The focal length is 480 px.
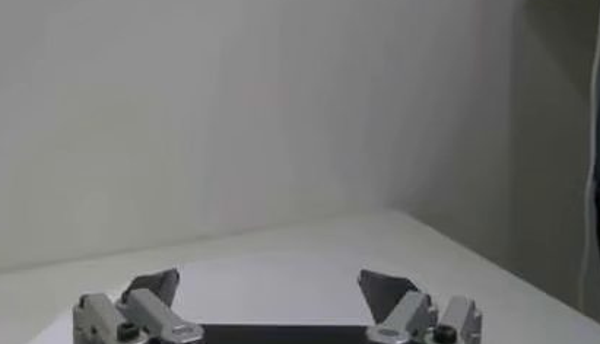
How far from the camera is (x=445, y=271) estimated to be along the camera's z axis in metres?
0.50

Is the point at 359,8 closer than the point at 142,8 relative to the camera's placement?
No

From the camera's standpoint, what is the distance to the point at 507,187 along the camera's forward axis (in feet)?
2.71

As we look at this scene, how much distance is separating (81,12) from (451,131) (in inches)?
22.60

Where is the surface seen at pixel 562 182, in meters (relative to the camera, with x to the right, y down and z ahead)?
(0.439, 0.018, 0.855)

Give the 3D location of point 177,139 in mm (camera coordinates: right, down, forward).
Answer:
(-173, -46, 657)

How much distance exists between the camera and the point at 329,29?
2.286ft

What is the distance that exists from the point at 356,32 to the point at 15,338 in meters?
0.58

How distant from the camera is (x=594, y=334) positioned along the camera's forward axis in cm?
37.1

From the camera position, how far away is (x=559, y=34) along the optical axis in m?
0.81

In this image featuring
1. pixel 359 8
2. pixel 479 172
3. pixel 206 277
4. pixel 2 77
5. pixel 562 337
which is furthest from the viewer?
pixel 479 172

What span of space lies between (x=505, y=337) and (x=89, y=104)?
1.782 feet

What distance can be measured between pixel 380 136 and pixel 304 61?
164 mm

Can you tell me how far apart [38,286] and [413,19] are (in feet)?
2.10

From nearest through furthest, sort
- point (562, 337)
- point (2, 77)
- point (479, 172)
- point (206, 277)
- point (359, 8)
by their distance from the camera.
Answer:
point (562, 337), point (206, 277), point (2, 77), point (359, 8), point (479, 172)

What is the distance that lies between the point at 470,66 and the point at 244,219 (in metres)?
0.42

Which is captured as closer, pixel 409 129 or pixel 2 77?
pixel 2 77

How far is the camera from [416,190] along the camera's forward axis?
77.8cm

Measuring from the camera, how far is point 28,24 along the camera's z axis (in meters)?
0.58

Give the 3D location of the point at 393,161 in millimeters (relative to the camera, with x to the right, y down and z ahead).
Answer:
(141, -17, 758)

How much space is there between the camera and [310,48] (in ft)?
2.27

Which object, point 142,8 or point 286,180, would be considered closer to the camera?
point 142,8

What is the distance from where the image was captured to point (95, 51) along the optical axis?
0.61m
